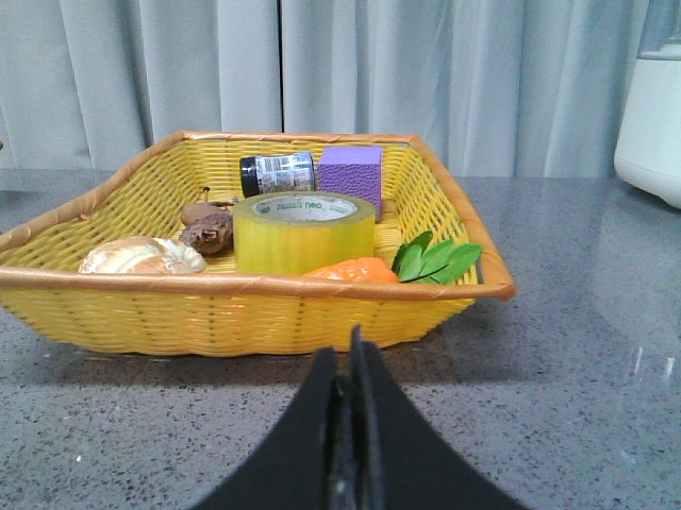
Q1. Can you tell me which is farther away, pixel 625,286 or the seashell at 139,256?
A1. pixel 625,286

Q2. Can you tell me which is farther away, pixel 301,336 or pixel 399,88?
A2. pixel 399,88

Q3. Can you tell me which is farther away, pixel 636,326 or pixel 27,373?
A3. pixel 636,326

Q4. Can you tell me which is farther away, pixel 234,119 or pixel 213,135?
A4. pixel 234,119

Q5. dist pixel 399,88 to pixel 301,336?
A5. around 51.4 centimeters

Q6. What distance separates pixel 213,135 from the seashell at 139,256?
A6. around 33.1 centimeters

